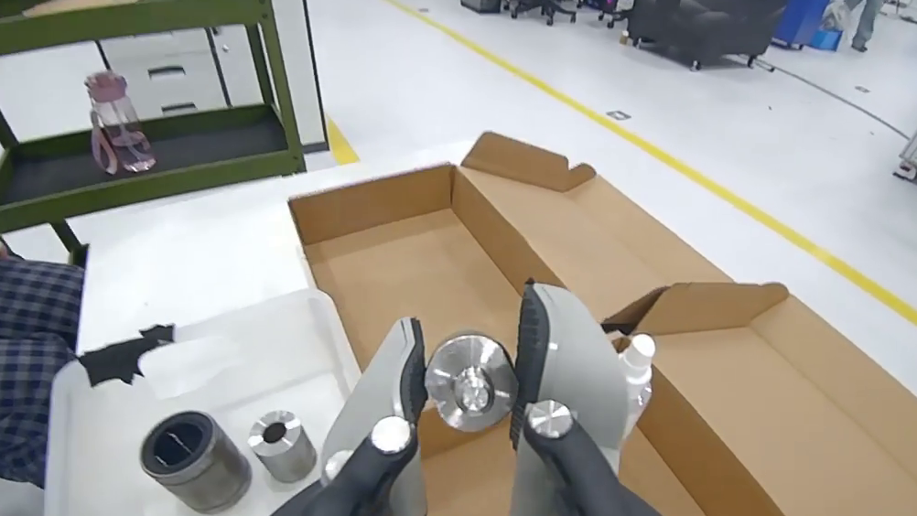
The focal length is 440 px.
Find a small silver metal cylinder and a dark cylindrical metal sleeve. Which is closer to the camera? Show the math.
Small silver metal cylinder: pixel (281, 446), depth: about 32.3 cm
Dark cylindrical metal sleeve: pixel (194, 466), depth: about 29.2 cm
Comparison: 29.2 < 32.3
Closer to the camera: dark cylindrical metal sleeve
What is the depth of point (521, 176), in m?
0.620
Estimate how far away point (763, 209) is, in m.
1.852
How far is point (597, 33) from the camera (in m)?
3.795
